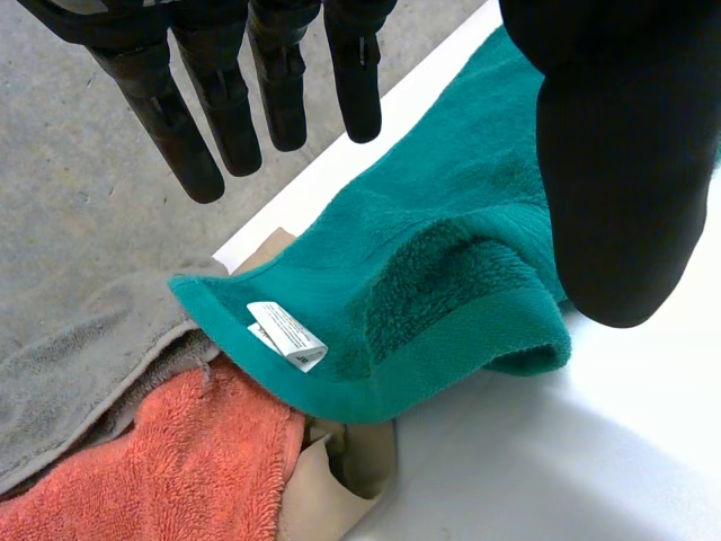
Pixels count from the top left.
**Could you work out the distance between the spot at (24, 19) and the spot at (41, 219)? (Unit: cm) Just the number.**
19.8

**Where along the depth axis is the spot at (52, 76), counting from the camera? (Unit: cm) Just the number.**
45.5

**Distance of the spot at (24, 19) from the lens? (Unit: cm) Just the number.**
43.4

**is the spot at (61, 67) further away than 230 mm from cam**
Yep.

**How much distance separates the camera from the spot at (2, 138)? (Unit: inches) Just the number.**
17.6

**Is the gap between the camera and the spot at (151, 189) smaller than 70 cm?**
Yep.

